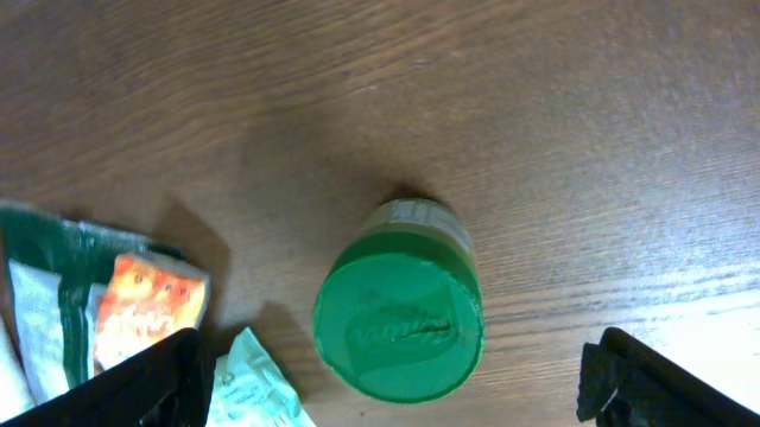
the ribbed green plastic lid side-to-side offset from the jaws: right by 8 millimeters
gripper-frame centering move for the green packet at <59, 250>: left by 219 millimeters, down by 62 millimeters
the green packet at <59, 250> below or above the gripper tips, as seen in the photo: above
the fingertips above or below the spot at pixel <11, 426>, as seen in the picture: above
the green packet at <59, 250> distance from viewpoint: 263 millimeters
